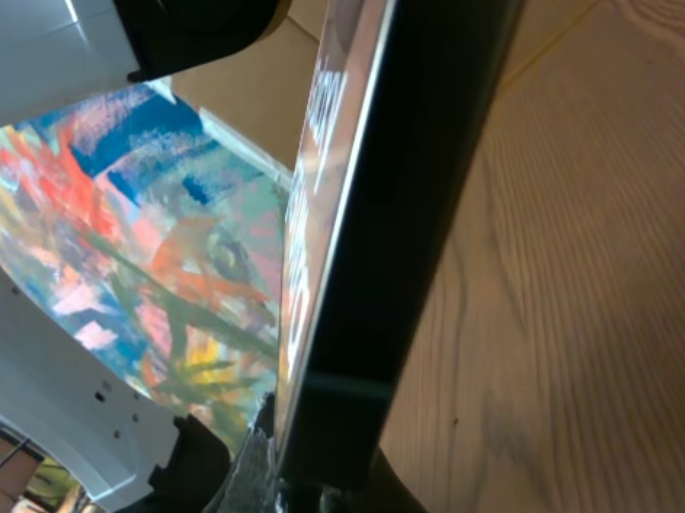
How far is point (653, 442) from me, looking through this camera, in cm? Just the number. 24.3
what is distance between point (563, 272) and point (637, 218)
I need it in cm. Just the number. 5.8
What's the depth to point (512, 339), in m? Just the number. 0.365
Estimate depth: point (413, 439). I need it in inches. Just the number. 15.3
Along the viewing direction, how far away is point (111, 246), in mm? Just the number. 1017
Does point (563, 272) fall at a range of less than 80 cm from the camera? Yes.
